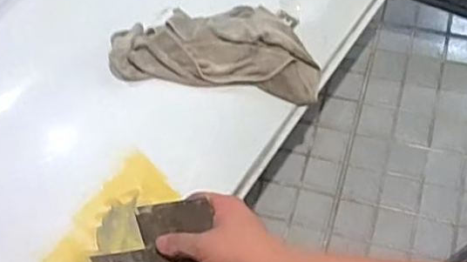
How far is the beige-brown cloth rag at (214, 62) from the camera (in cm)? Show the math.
Edges: (110, 38), (320, 69)
Real size ≈ 39.0 cm
Apparent size = √((320 − 110)² + (69 − 38)²) = 212 px
Focal length ≈ 550 px
Distance = focal length × real size ÷ apparent size = 550 × 39.0 ÷ 212 = 101.2 cm
